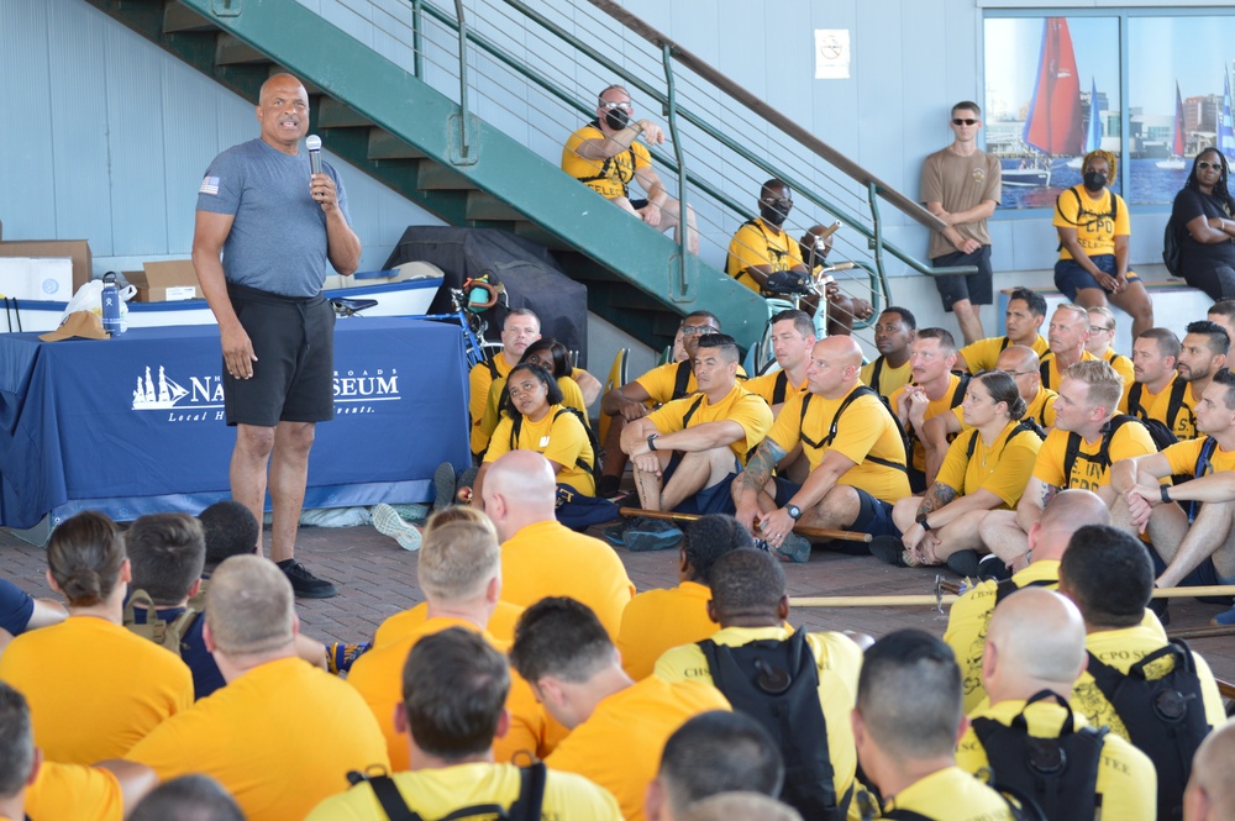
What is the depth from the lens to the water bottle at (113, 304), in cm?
842.2
